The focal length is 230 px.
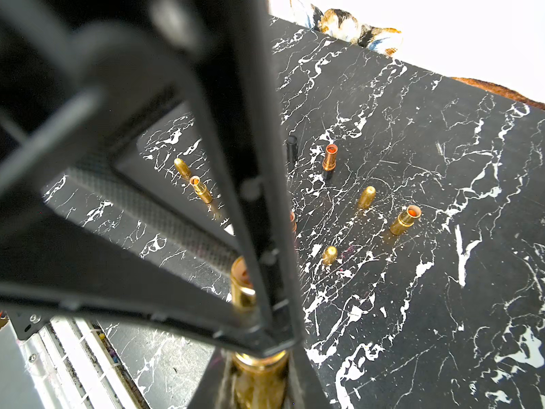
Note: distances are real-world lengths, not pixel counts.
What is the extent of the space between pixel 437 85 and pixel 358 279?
0.386 m

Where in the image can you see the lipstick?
(242, 293)

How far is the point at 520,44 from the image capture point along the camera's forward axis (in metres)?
0.391

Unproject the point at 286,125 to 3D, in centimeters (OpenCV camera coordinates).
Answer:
(2.6, -14.3, 45.1)

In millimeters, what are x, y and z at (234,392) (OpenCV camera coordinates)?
(-11, 51, 66)

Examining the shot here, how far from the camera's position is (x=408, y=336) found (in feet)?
0.954

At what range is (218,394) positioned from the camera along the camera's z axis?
0.199 feet

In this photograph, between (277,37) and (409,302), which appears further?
(277,37)

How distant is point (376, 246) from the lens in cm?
33.9

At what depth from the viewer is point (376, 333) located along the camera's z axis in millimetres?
295

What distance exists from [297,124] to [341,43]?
0.784 ft

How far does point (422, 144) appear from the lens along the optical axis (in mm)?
401

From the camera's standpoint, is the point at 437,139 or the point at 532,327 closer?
the point at 532,327

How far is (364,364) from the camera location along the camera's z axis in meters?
0.283

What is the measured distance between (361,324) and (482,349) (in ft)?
0.439

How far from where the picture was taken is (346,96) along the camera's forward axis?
46.4 centimetres

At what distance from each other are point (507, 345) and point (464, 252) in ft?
0.342

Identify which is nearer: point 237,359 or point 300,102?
point 237,359
